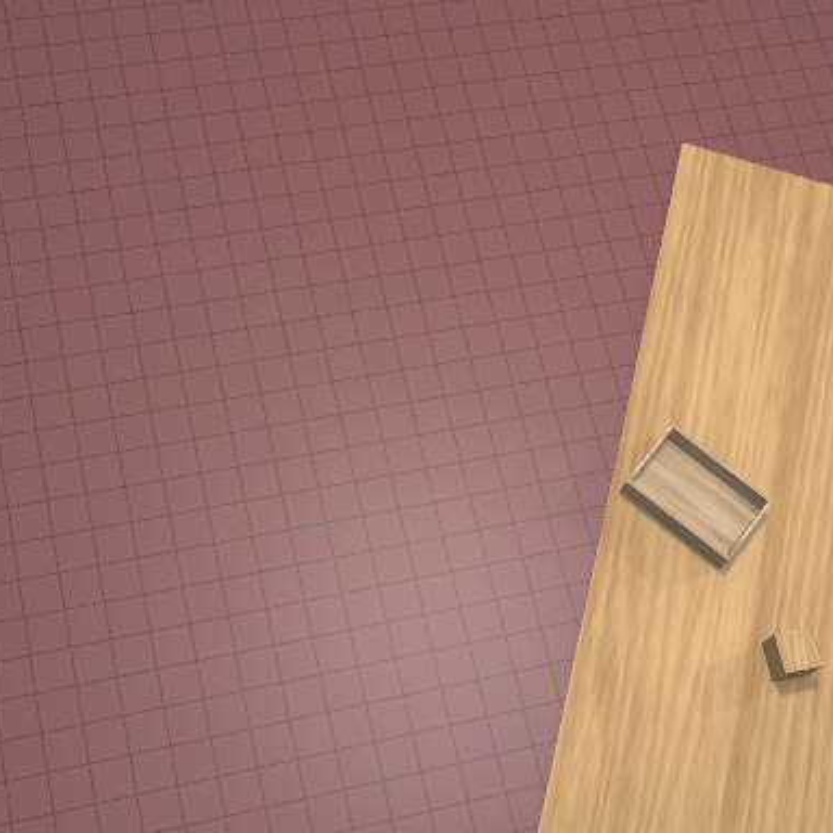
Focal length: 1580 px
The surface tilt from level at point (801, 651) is 0°.
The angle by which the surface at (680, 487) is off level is 0°.
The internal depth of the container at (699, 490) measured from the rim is 1.8 centimetres.
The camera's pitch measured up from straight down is 23°.
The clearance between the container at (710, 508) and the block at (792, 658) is 5.5 centimetres.
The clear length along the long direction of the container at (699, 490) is 7.9 centimetres.
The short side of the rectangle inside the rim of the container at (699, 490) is 4.9 centimetres.
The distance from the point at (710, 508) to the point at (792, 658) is 11.6 centimetres.
